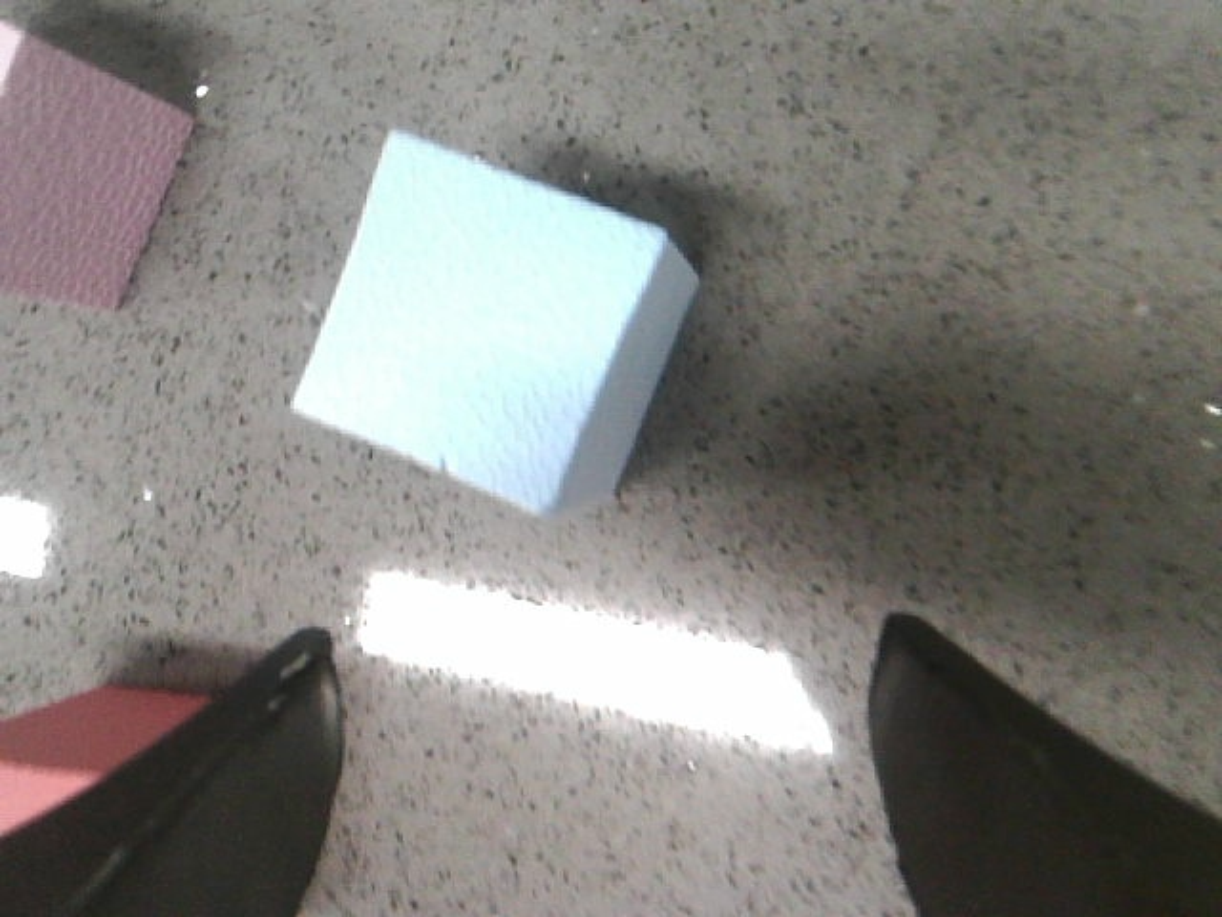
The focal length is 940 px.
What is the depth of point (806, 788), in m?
0.230
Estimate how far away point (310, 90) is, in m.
0.253
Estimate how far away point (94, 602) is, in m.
0.267
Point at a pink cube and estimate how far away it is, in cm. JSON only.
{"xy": [90, 148], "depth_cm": 23.1}
